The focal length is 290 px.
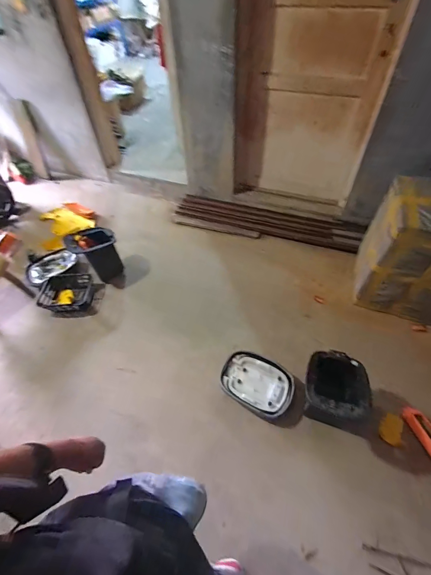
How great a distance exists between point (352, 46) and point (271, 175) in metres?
0.889

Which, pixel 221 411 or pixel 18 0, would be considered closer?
pixel 221 411

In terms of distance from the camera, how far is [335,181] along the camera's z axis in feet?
6.935

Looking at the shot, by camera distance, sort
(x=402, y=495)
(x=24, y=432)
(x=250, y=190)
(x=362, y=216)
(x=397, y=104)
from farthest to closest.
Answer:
(x=250, y=190)
(x=362, y=216)
(x=397, y=104)
(x=24, y=432)
(x=402, y=495)

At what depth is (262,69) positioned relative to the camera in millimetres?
1822

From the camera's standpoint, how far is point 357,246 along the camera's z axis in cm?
214.3

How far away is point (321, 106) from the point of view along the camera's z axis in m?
1.900

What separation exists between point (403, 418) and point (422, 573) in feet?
1.840

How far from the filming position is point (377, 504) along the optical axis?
1.191 metres

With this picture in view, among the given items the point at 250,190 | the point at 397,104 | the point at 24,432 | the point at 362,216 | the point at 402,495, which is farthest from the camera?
the point at 250,190

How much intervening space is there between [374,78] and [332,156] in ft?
1.602

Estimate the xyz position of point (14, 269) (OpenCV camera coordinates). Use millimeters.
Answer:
(-1612, -147, 2292)

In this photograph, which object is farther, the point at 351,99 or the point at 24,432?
the point at 351,99

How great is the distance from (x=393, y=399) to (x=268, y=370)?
23.94 inches

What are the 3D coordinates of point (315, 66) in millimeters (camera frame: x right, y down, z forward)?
(613, -1354, 1760)

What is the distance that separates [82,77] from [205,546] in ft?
9.788

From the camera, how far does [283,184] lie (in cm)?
231.8

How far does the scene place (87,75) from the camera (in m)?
2.208

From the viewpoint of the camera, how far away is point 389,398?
4.538 feet

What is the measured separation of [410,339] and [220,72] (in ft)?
6.900

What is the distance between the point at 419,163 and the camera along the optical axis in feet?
5.914

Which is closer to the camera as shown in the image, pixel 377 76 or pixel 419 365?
pixel 377 76

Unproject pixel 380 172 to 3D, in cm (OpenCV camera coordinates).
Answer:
(111.6, -77.6, 194.2)
